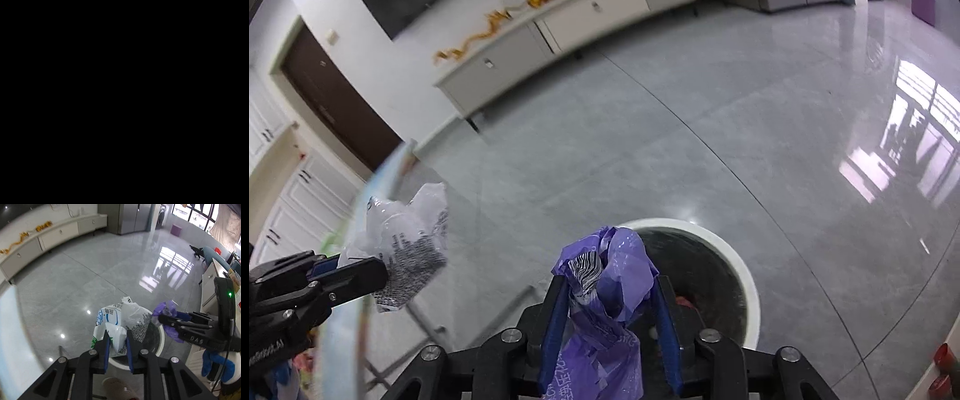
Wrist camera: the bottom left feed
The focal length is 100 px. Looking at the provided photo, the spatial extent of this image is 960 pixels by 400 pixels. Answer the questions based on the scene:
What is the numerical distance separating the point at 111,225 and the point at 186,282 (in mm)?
1493

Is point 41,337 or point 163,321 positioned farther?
point 41,337

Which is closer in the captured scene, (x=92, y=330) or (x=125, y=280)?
(x=92, y=330)

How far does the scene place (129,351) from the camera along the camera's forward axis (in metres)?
0.085

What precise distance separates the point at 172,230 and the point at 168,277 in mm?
2649

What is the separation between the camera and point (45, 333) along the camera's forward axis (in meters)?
0.526

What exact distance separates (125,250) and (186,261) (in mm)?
1039

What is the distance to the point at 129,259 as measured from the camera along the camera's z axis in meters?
1.053

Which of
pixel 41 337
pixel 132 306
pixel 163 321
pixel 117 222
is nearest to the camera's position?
pixel 132 306

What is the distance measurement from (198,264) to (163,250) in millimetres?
814

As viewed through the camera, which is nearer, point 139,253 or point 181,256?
point 139,253

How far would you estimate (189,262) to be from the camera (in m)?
1.309

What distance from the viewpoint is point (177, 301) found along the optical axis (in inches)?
31.10

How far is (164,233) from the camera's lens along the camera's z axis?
214.6cm

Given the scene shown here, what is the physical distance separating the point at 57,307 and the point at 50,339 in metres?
0.242

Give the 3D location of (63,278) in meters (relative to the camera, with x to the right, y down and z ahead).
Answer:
(-0.530, -0.222, 0.814)

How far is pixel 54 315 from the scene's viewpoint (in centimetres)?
61.0

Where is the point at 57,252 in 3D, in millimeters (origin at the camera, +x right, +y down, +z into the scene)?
(-883, -719, 1101)

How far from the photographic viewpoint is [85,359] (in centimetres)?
6.6

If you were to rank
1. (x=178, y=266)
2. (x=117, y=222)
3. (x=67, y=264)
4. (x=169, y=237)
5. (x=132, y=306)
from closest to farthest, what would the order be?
(x=132, y=306), (x=67, y=264), (x=178, y=266), (x=117, y=222), (x=169, y=237)

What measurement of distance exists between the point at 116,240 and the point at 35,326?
59.35 inches

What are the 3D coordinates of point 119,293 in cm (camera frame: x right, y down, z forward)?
(-0.5, -6.7, 76.6)

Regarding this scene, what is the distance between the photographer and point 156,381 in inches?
1.79
